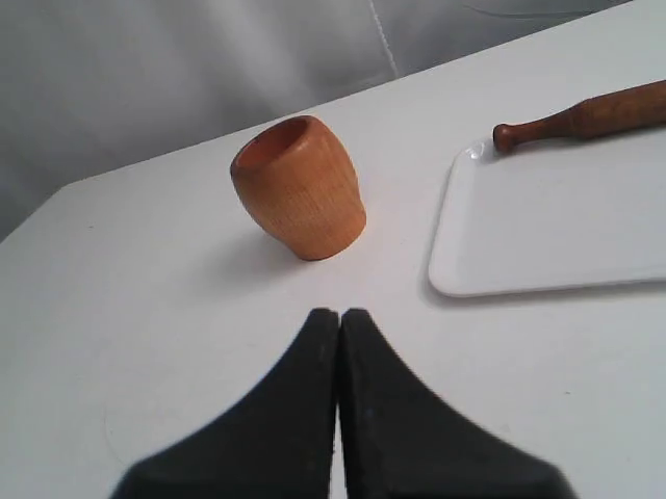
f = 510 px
> A bar sliding in from the right side of the image would reach which one last, the mortar or the pestle?
the mortar
> Moving the pestle away from the photo's centre by pulling: which side is the puller on, right or left?
right
> Which half of the picture would contain the part of the tray at pixel column 540, row 224, left or right, after a flip that keeps the left and right edges where they are?
right
